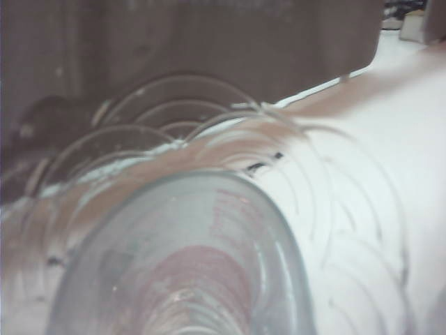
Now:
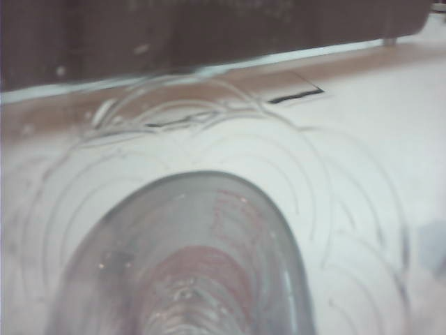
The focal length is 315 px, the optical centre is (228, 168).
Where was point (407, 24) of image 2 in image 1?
[357, 58]
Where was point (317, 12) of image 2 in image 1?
[264, 70]
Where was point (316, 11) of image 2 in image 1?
[263, 69]
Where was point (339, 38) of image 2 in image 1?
[291, 87]
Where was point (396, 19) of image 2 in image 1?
[345, 56]
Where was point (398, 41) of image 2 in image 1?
[351, 75]
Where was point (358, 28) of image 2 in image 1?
[309, 74]
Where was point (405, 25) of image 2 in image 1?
[355, 59]
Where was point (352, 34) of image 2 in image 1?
[304, 80]
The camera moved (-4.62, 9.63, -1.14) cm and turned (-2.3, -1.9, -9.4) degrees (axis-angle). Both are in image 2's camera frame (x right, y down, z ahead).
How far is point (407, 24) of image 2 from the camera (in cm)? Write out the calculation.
Same point in image 1: (357, 58)
Lens distortion: small
Without the rotation = (357, 58) rotated by (2.3, 1.9, 9.4) degrees = (389, 66)
Disparity in y = 66 - 24 = 42 px
Pixels from centre = 66 - 168 = -102 px
Depth = (focal length · move down - pixels from centre · move ahead) / disparity = (315 · 9.63 - (-102) · (-1.14)) / 42 = (3033.45 - 116.28) / 42 = 2917.17 / 42 = 69.5 cm
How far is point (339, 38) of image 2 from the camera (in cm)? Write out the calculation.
Same point in image 1: (291, 87)
Lens distortion: small
Without the rotation = (291, 87) rotated by (2.3, 1.9, 9.4) degrees = (316, 85)
Disparity in y = 85 - 38 = 47 px
Pixels from centre = 85 - 168 = -83 px
Depth = (focal length · move down - pixels from centre · move ahead) / disparity = (315 · 9.63 - (-83) · (-1.14)) / 47 = (3033.45 - 94.62) / 47 = 2938.83 / 47 = 62.5 cm
